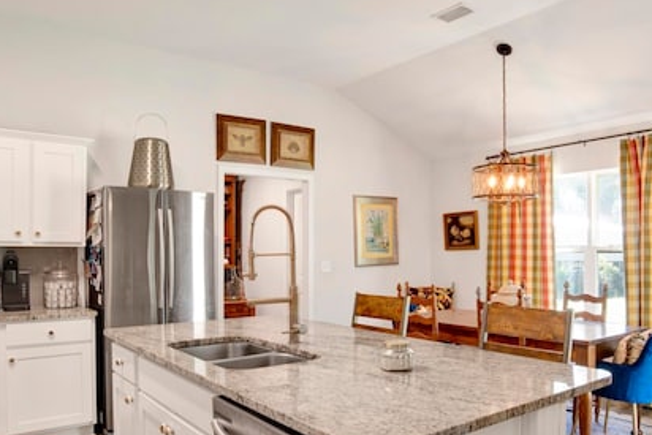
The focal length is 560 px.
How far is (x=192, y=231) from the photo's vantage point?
4.31 meters

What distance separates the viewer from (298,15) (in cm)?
408

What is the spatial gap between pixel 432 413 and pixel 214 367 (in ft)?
2.89

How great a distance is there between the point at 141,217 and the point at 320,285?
83.3 inches

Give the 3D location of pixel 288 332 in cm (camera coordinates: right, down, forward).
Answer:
(-17, 55, 264)

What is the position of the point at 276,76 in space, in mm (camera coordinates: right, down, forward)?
(-463, -1329, 5448)

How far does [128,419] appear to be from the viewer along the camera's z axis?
8.56 ft

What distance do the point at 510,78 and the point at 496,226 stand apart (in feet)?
5.36

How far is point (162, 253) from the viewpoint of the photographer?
4150mm

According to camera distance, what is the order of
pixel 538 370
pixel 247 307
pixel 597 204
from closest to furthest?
pixel 538 370
pixel 597 204
pixel 247 307

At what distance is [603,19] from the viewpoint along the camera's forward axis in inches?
149

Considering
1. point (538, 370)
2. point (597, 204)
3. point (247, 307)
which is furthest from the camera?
point (247, 307)

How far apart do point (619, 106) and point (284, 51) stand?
2.87 meters

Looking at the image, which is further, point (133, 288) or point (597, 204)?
point (597, 204)

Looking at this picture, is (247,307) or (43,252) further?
(247,307)

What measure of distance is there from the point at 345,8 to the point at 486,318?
2.52 metres

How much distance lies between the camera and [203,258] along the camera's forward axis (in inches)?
171

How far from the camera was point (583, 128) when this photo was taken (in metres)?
5.10

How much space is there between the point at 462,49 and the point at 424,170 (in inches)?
83.9

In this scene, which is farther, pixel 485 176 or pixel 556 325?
pixel 485 176

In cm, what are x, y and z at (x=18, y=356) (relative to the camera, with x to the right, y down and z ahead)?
(-196, 90, 363)

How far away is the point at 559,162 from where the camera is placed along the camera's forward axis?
528 cm

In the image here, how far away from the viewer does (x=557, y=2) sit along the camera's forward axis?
12.4 ft
